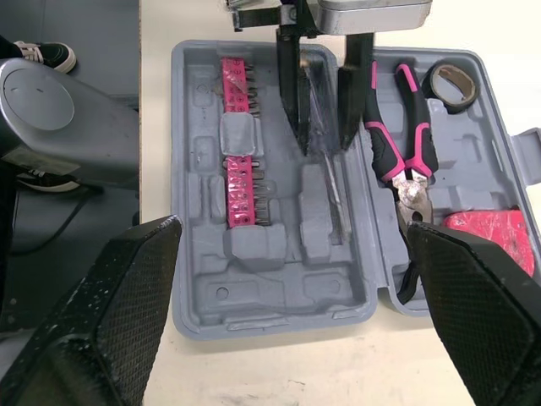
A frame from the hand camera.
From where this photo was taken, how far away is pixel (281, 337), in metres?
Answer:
The depth is 0.204 m.
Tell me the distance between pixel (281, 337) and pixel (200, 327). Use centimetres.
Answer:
Approximately 5.1 cm.
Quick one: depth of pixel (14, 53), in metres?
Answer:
Pixel (14, 53) sits about 0.877 m away.
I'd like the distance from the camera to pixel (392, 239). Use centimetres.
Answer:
It's roughly 22.0 cm from the lens.
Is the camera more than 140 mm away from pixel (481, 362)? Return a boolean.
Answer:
false
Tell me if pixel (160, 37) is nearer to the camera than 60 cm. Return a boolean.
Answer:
true
